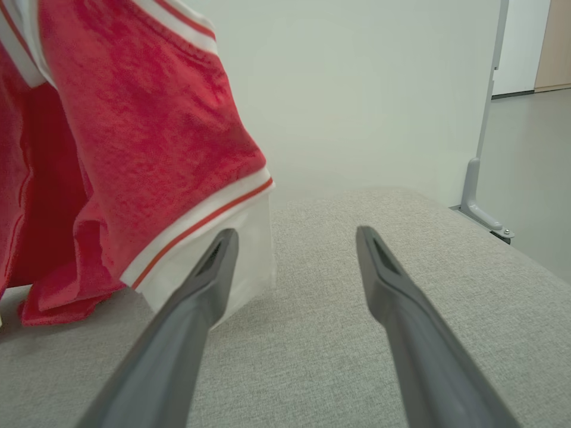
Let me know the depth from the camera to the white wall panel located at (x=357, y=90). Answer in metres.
0.745

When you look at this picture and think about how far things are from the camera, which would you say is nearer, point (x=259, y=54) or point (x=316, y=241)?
point (x=316, y=241)

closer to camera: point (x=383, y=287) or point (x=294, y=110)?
point (x=383, y=287)

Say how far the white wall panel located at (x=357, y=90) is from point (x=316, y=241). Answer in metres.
0.529

